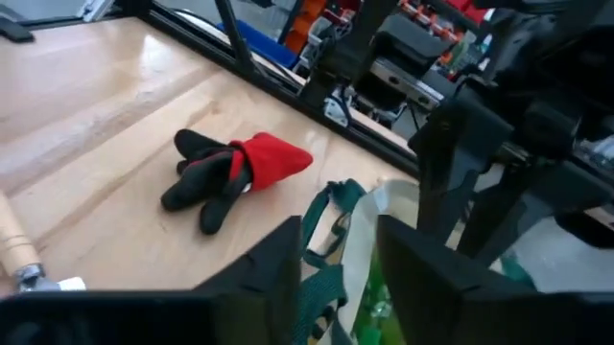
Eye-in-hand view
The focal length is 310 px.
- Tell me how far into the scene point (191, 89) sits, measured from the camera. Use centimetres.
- 47.7 centimetres
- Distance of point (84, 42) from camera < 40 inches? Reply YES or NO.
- YES
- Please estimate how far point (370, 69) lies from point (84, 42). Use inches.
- 17.6 inches
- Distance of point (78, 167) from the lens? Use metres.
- 0.283 metres
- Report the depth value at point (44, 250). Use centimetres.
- 22.1 centimetres
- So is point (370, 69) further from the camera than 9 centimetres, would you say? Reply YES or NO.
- YES
